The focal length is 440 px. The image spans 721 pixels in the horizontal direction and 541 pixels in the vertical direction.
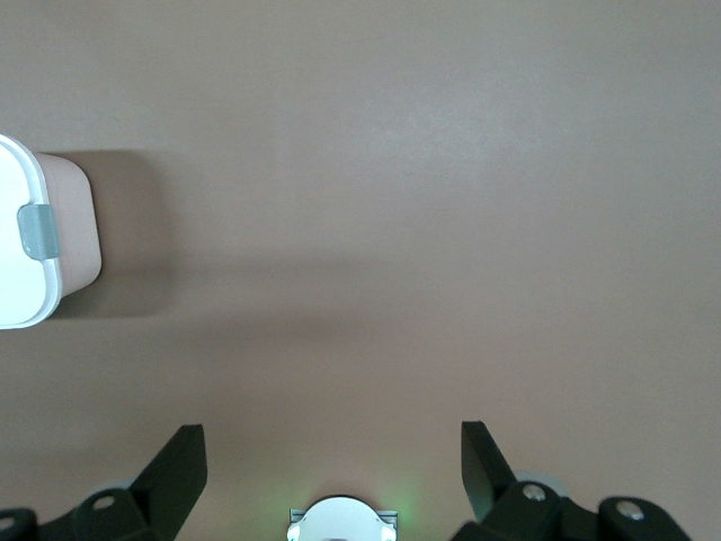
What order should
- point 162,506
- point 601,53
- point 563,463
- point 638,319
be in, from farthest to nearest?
point 563,463, point 638,319, point 601,53, point 162,506

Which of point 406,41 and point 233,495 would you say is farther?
point 233,495

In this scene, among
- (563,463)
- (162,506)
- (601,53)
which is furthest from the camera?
(563,463)

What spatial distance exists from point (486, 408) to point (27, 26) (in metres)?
0.887

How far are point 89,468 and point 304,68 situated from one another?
755 millimetres

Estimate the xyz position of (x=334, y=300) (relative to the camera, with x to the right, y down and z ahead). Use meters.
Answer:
(-0.045, 0.043, 0.680)

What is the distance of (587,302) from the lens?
0.670 meters

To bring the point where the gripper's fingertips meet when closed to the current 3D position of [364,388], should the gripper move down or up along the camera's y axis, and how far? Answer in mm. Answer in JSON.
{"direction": "down", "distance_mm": 128}

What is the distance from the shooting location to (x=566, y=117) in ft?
2.025

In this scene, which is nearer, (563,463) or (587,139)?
(587,139)

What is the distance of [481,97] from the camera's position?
0.615 metres

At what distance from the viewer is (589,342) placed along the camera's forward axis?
0.682 m

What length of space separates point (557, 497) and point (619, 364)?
69.7cm

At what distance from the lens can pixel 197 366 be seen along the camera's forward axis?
70.8 cm

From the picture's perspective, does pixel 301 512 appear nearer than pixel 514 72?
No

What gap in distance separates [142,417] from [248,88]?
559 mm

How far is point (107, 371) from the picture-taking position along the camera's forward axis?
714mm

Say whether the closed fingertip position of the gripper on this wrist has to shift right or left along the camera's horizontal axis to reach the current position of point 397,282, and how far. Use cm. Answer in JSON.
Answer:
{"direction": "right", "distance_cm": 6.3}

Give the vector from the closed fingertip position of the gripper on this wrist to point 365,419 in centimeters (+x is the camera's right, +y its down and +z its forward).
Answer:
(1.5, 18.4, 55.5)

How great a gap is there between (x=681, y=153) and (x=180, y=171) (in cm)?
73.0

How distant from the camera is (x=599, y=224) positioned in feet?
2.120

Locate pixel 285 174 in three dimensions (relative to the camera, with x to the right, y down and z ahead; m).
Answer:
(-0.114, -0.145, 0.643)

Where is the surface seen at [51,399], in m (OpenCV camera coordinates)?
(-0.525, 0.214, 0.727)

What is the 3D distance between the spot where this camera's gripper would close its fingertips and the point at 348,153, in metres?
0.525

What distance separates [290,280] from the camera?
2.214 feet

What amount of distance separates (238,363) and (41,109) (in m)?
0.476

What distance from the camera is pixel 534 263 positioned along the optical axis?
2.165 feet
